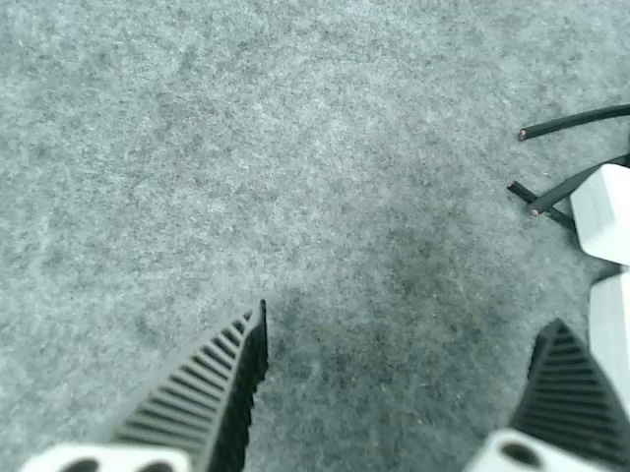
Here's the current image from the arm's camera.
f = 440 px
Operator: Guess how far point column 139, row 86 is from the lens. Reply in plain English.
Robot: The picture puts point column 139, row 86 at a depth of 6.6 inches.
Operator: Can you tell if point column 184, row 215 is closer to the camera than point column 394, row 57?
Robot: yep
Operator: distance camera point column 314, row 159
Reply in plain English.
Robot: Relative to the camera, point column 314, row 159 sits at a depth of 6.7 inches.
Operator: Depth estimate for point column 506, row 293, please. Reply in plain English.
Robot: From the lens, point column 506, row 293 is about 6.7 inches away.
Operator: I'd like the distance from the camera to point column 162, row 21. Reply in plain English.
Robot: The estimated depth of point column 162, row 21 from the camera is 6.8 inches.
